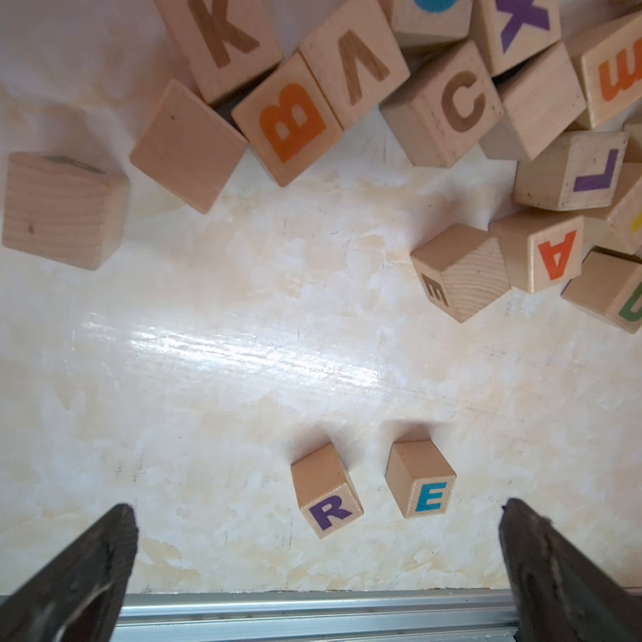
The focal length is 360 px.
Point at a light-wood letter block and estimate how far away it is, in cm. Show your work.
Position in the image: (327, 498)
Endpoints: (298, 505), (350, 478)
Size in pixels = √((350 - 298)² + (505 - 478)²) = 59 px
Real size ≈ 3.1 cm
Depth = focal length · real size / size in pixels = 360 · 3.1 / 59 = 18.9 cm
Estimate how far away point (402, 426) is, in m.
0.23
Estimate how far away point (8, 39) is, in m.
0.12
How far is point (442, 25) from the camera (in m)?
0.12
